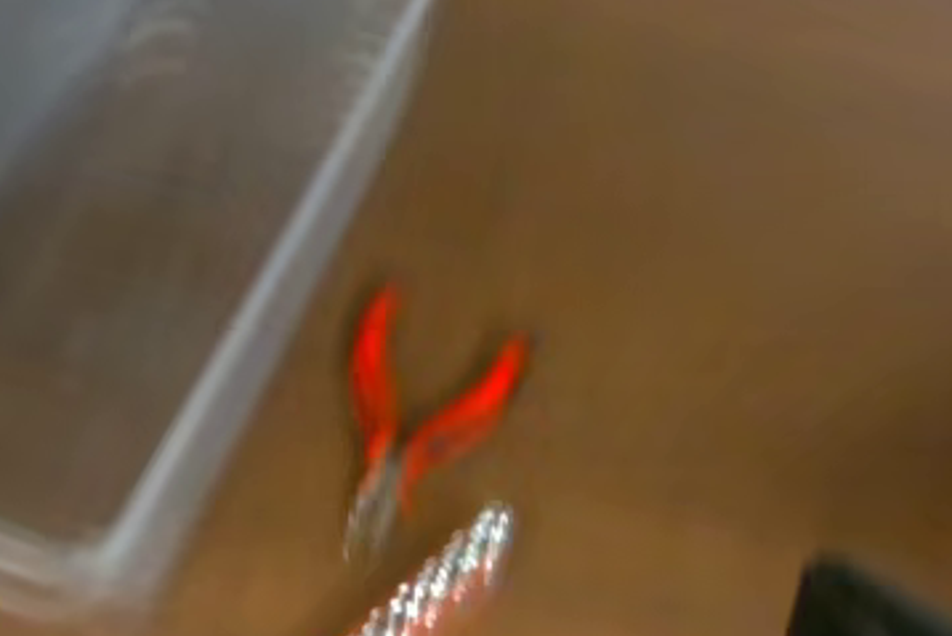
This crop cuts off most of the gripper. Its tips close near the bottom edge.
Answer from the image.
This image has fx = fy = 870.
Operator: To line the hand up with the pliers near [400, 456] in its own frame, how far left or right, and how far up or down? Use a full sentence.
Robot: To center the pliers near [400, 456] on the tool axis, the gripper moves 0.5 centimeters right and 13.7 centimeters down.
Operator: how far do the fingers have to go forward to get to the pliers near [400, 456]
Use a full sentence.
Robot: Measured along the approach axis, the fingertips are short of the pliers near [400, 456] by 21.4 centimeters.
